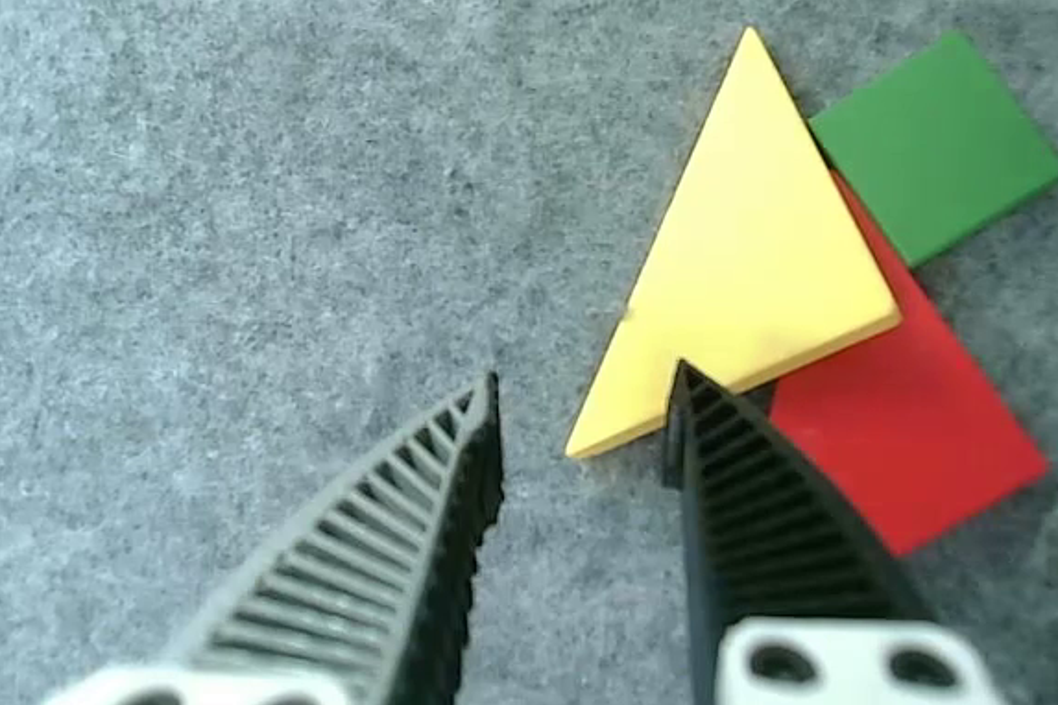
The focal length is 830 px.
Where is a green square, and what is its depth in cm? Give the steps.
Location: (938, 148)
Endpoints: (860, 196), (1014, 99)
Apparent span = √((1014 − 860)² + (196 − 99)²) = 182 px
Physical span ≈ 3.4 cm
Depth = focal length × physical span ÷ apparent span = 830 × 3.4 ÷ 182 = 15.5 cm
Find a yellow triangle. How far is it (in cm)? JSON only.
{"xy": [756, 277], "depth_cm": 15.6}
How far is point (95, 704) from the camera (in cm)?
6.8
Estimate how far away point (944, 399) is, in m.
0.15
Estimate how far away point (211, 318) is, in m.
0.19
